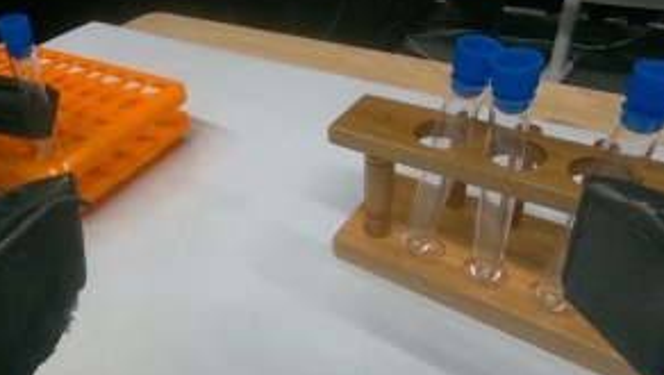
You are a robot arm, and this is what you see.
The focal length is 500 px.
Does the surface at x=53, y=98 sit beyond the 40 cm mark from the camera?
No.
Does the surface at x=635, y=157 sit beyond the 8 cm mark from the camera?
Yes.
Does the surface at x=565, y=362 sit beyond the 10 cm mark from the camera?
Yes.
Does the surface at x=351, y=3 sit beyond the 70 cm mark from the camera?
Yes.
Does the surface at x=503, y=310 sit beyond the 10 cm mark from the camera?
Yes.
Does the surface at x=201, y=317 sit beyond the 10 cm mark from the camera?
Yes.
